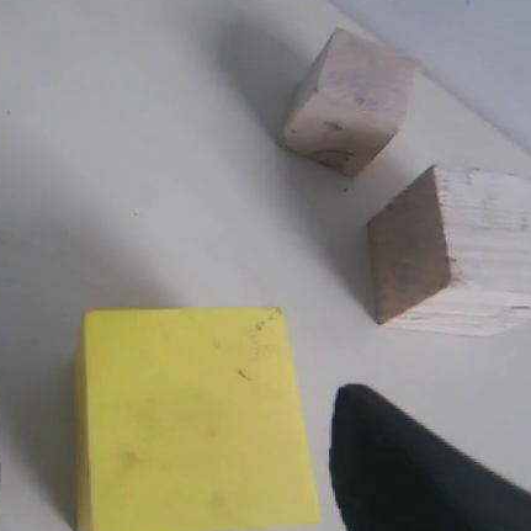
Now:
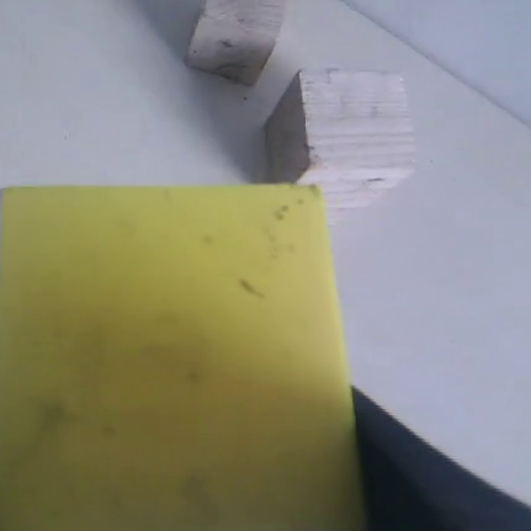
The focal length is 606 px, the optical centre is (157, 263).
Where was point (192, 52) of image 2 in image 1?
[290, 131]
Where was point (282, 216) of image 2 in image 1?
moved
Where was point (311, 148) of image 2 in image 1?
[452, 261]
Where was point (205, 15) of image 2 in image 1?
[317, 92]
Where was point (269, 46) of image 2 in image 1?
[388, 133]
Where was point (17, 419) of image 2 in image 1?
moved
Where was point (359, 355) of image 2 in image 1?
hidden
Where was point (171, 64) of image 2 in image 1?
[262, 143]
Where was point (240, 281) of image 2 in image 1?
moved
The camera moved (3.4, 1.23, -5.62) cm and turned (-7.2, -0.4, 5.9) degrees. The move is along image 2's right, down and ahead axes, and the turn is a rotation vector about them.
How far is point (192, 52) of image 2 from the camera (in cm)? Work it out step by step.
In image 1: (290, 131)
Lens distortion: small
With the camera's turn undone = (290, 131) rotated by (7.2, 0.4, -5.9) degrees = (281, 34)
Shift in x = 281 − 192 = 89 px
Pixels from centre = 281 − 157 = 124 px
Depth = (focal length × move right − pixels from centre × move ahead) / shift = (606 × 3.4 − 124 × (-5.62)) / 89 = (2060.4 − (-696.88)) / 89 = 2757.28 / 89 = 31.0 cm
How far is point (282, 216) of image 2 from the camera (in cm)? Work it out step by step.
In image 1: it moved, so can't triangulate
Depth by eye ≈ 10.9 cm
